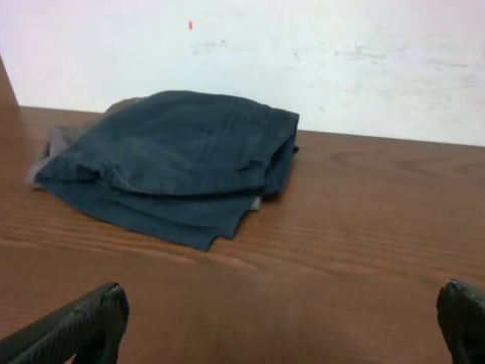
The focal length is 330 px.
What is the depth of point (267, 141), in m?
0.442
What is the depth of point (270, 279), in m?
0.312
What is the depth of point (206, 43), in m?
0.554
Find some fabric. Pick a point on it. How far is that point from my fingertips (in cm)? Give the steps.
Where the fingertips would meet: pixel (280, 298), depth ≈ 9.5 cm
Fabric: pixel (167, 170), depth ≈ 38.3 cm
Forward = object depth - fingertip depth = 38.3 - 9.5 = 28.8 cm
Right of the fingertips ≈ -13.4 cm
Down from the fingertips ≈ -4.7 cm
Straight-line distance = sqrt(forward^2 + right^2 + down^2) = sqrt(28.8^2 + (-13.4)^2 + (-4.7)^2) = 32.1 cm
